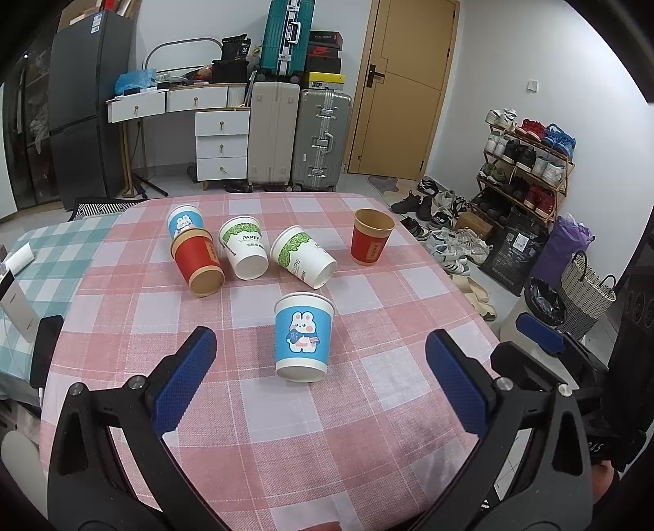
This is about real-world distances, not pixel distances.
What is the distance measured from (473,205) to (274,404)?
80.59 inches

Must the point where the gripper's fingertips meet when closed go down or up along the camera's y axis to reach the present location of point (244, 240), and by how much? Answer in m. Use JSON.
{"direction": "up", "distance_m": 0.060}

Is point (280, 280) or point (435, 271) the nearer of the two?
point (280, 280)

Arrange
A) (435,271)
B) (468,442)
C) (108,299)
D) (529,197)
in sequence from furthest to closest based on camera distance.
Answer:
(529,197) > (435,271) > (108,299) > (468,442)

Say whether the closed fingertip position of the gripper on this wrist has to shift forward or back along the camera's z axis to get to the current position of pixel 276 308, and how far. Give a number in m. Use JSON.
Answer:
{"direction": "forward", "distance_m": 0.156}

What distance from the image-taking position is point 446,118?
6.899 feet

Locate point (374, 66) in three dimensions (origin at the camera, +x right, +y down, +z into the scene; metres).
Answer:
(0.472, -1.674, 1.705)

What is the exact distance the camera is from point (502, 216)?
1.431 meters

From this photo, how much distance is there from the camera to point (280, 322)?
0.873 feet

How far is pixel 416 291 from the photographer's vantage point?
1.361 feet

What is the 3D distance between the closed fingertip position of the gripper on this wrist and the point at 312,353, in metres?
0.122

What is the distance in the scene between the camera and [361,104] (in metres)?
1.924

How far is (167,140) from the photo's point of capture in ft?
5.298

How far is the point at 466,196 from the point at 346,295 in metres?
2.226

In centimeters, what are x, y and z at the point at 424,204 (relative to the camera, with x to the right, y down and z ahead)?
(79.1, -40.3, 176.4)

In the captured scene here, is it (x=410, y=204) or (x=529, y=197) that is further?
(x=410, y=204)

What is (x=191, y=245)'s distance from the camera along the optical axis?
32.8 cm

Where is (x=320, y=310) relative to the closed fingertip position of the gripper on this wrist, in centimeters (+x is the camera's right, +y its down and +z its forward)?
(0.0, 2.3, 14.0)

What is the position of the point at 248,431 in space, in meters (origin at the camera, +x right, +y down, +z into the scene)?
(-0.073, 0.177, 0.203)

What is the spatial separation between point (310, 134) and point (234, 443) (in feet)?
5.399

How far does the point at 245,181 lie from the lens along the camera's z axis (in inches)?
65.52

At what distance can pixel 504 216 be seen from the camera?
1.431 metres

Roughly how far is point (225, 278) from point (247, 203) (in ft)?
0.868

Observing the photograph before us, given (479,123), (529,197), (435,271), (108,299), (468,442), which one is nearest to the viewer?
(468,442)

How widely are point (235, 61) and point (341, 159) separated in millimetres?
994

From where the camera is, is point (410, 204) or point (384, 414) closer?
point (384, 414)

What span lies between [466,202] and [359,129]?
47.58 inches
